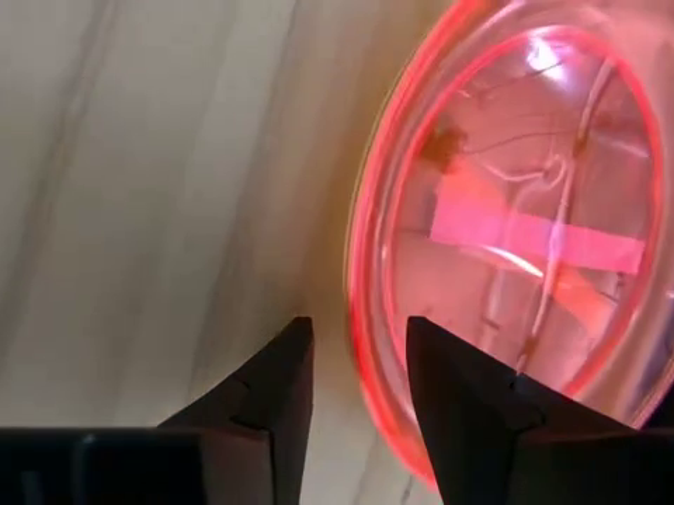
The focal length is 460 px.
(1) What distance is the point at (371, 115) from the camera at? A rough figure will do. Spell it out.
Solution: Eleven centimetres.
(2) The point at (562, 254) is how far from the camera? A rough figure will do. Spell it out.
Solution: Fourteen centimetres.
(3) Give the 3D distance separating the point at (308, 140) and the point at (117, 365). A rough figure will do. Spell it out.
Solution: Six centimetres.
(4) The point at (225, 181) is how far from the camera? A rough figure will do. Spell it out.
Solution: Ten centimetres.
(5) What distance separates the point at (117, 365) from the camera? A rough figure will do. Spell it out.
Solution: Nine centimetres.
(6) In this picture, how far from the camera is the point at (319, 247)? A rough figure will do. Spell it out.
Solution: Eleven centimetres.
